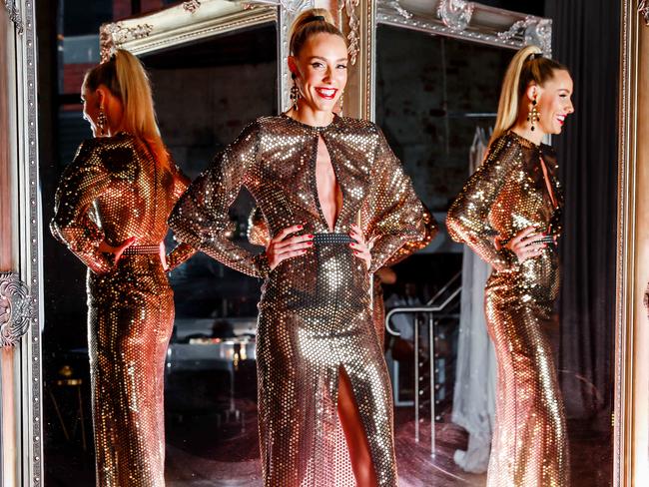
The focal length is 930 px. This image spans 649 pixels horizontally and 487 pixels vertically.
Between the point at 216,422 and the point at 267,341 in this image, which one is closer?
the point at 267,341

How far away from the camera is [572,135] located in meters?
4.34

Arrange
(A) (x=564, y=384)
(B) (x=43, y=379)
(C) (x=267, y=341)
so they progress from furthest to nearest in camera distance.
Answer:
(A) (x=564, y=384), (B) (x=43, y=379), (C) (x=267, y=341)

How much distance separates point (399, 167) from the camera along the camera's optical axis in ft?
11.0

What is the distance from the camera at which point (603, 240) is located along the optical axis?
4.39 meters

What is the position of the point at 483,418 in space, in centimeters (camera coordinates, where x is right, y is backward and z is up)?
(78, -453, -85)

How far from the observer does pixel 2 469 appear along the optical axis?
11.7ft

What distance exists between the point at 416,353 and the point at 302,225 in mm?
1590

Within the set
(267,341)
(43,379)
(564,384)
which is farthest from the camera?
(564,384)

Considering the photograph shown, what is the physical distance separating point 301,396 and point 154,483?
0.95m

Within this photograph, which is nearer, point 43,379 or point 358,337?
point 358,337

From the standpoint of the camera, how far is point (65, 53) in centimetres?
364

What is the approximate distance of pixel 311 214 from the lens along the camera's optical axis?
307 cm

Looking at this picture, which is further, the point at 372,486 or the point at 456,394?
the point at 456,394

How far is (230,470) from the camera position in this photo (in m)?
3.99

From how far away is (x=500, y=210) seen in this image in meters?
3.88

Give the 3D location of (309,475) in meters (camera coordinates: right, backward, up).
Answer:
(-0.05, -3.13, -0.78)

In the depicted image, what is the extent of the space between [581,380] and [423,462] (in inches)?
33.1

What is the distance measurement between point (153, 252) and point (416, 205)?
1.05m

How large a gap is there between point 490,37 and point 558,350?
4.91 ft

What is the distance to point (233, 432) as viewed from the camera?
400cm

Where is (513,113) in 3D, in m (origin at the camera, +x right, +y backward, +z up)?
(0.80, -3.93, 0.55)

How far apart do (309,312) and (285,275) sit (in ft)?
0.48
